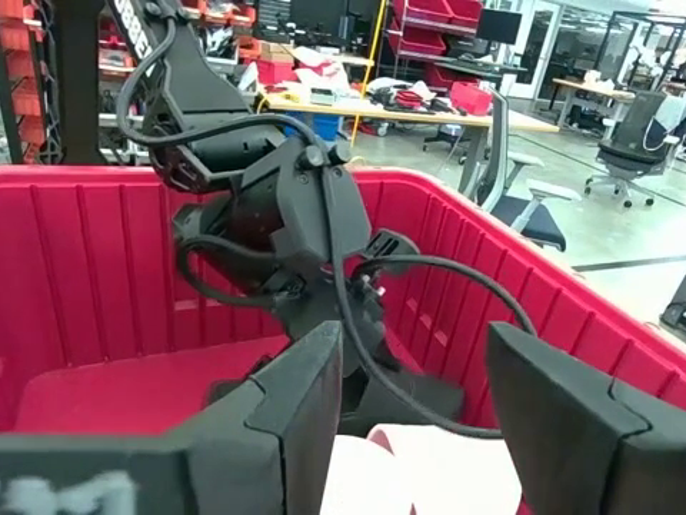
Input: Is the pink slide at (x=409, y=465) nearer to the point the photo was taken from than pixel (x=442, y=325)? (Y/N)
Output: Y
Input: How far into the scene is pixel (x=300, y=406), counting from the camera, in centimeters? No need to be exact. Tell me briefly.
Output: From where the picture was taken, pixel (x=300, y=406) is about 7 cm away.
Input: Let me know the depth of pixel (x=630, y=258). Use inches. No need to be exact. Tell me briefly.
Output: Pixel (x=630, y=258) lies at roughly 115 in from the camera.
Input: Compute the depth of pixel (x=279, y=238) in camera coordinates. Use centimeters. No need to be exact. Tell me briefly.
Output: The depth of pixel (x=279, y=238) is 27 cm.
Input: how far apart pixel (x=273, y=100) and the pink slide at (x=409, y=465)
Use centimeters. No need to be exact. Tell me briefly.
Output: The distance from pixel (x=273, y=100) to the pink slide at (x=409, y=465) is 203 cm.
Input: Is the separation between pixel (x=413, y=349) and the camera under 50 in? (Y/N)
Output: Y
